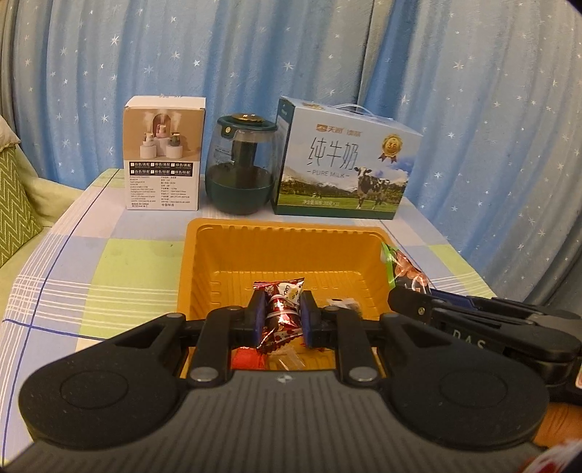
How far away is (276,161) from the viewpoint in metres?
0.464

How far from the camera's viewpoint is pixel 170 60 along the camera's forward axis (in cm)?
60.6

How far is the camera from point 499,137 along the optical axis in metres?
0.600

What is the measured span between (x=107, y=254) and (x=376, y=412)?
39.4cm

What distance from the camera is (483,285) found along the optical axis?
43.2 centimetres

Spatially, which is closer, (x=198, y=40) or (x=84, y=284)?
(x=84, y=284)

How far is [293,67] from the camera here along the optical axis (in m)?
0.653

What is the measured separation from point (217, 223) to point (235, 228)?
23 mm

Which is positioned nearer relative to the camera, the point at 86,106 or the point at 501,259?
the point at 86,106

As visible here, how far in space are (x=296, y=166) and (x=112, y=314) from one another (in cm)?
36.6

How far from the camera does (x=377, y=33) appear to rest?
0.482 metres

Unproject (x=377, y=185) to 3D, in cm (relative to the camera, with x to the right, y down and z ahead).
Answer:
(18.9, -9.0, 52.0)

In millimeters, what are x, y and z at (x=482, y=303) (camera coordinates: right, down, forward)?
(145, 53, 155)

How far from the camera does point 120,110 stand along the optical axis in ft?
2.266

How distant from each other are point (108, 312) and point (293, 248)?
24.9cm

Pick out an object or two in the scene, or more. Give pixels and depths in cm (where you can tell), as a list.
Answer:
- green-edged snack packet [402,266]: 19.9 cm
- milk carton [346,171]: 48.7 cm
- star-patterned curtain [91,73]: 63.1 cm
- orange plastic tray [204,269]
- red-and-white candy wrapper [279,313]

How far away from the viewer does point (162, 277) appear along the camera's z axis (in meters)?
0.326

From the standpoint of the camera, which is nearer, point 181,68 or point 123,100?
point 181,68
